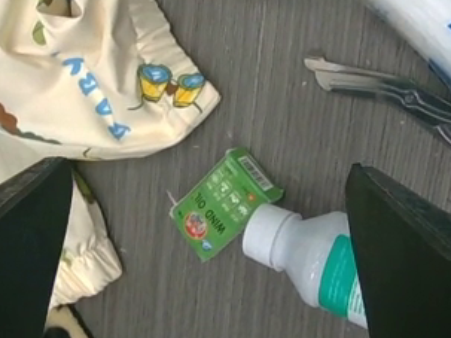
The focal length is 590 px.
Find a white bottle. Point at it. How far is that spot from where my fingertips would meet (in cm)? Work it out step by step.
Where the fingertips would meet: pixel (206, 171), depth ~ 14.9 cm
White bottle: pixel (311, 250), depth ~ 26.0 cm
Ahead = object depth - fingertip depth = 26.0 - 14.9 = 11.1 cm
Right of the fingertips ~ 4.6 cm
Down from the fingertips ~ 4.8 cm
Total distance = sqrt(ahead**2 + right**2 + down**2) = sqrt(11.1**2 + 4.6**2 + 4.8**2) = 12.9 cm
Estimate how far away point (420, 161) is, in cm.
27.2
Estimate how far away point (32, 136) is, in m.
0.32
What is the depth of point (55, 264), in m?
0.14
